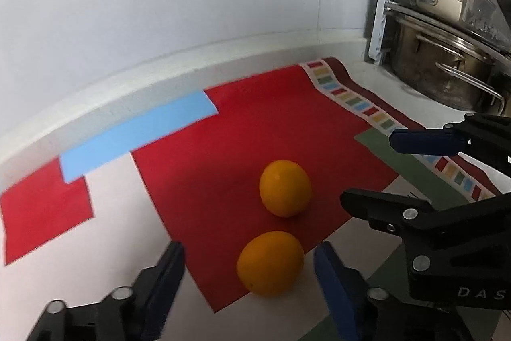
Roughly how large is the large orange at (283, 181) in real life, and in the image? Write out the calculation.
True span ≈ 3.5 cm
Endpoints: (280, 160), (290, 216)
Span in the image = sqrt((290 - 280)^2 + (216 - 160)^2) = 57 px
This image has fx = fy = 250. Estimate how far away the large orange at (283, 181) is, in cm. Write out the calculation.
Distance = focal length * true span / span in the image = 250 * 3.5 / 57 = 15.4 cm
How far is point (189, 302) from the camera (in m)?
0.121
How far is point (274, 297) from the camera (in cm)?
12.3
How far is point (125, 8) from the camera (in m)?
0.162
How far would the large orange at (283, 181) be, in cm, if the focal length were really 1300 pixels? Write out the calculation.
Distance = focal length * true span / span in the image = 1300 * 3.5 / 57 = 79.8 cm
